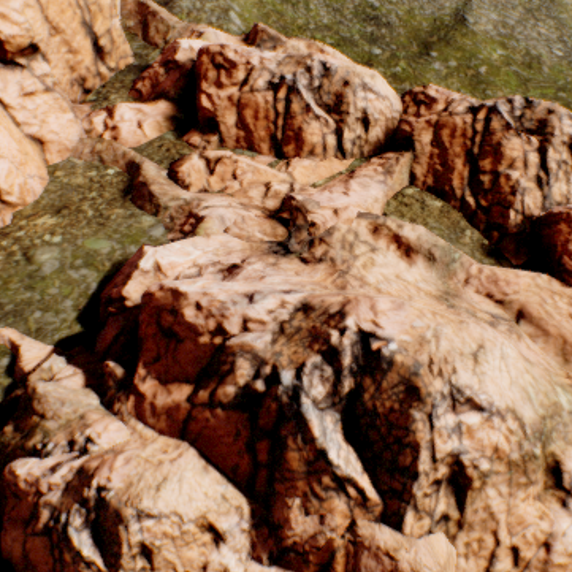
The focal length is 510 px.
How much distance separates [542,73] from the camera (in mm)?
53210

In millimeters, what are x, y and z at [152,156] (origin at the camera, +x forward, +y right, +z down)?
(38668, -10012, -10081)

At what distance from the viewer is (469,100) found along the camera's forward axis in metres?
38.8

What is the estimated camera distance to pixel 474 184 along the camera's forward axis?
35.5 meters

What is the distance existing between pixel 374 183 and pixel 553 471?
2203 centimetres

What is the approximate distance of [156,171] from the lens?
36.0 m

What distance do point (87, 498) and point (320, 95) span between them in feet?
104

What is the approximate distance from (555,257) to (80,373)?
27.7m

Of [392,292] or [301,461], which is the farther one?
[392,292]

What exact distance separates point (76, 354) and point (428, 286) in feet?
60.2

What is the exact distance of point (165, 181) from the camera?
35563mm

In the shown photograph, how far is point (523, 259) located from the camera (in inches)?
1277

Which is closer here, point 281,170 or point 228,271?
point 228,271

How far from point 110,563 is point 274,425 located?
21.4 ft

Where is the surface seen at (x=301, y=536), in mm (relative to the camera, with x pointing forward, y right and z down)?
(18950, 670, 8379)

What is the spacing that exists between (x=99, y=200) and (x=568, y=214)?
30593 millimetres

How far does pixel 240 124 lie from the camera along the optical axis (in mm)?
39429

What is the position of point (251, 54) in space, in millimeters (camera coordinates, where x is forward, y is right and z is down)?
(39758, -2857, -19099)

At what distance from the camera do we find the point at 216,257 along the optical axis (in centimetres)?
2934

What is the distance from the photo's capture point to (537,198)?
3415 cm

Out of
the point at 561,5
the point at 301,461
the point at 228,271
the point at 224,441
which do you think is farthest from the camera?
the point at 561,5

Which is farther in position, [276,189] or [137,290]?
[276,189]

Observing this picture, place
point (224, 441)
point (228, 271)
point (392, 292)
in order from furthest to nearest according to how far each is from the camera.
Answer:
point (228, 271), point (392, 292), point (224, 441)
